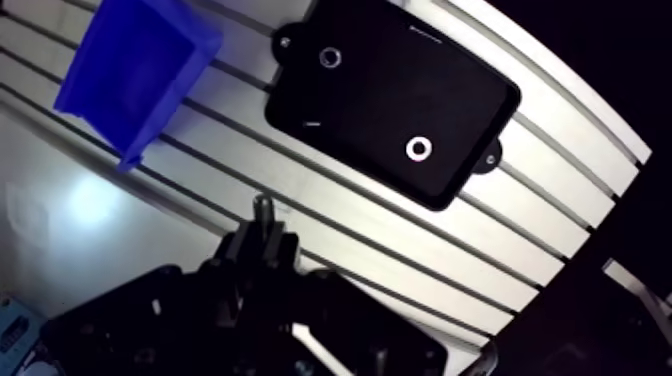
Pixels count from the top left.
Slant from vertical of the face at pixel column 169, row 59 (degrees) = 87
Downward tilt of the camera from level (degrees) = 63
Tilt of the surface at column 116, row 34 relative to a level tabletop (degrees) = 89
